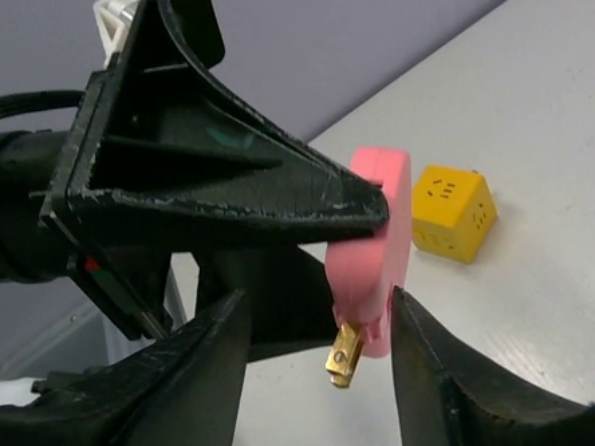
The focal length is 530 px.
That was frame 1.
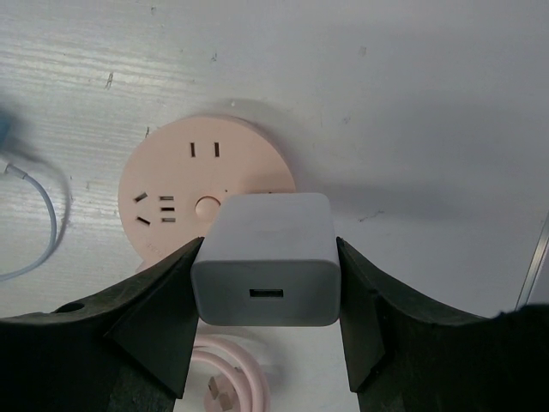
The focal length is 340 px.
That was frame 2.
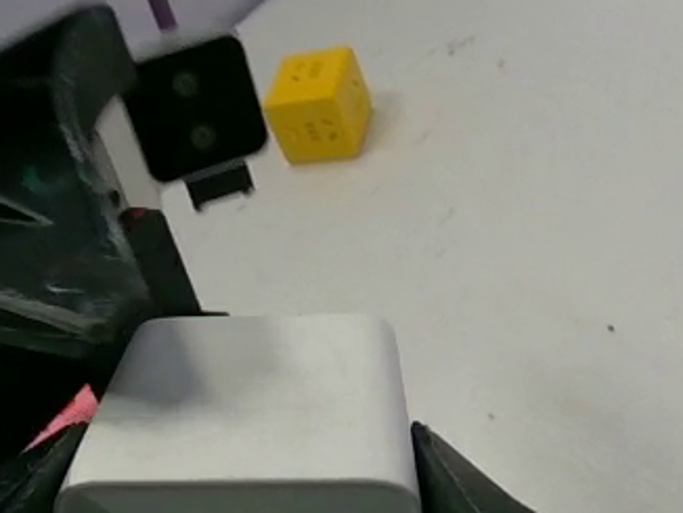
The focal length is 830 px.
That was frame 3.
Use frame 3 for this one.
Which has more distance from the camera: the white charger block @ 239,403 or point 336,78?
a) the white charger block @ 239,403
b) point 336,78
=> b)
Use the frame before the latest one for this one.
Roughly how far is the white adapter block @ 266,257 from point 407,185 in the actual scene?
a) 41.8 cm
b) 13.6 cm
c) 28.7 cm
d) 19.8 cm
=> b)
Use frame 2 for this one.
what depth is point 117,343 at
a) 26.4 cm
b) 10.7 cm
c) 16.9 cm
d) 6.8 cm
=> d)
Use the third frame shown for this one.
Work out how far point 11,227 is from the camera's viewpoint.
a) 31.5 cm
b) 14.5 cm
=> b)
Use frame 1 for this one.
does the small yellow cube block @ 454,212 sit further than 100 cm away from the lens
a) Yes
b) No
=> b)
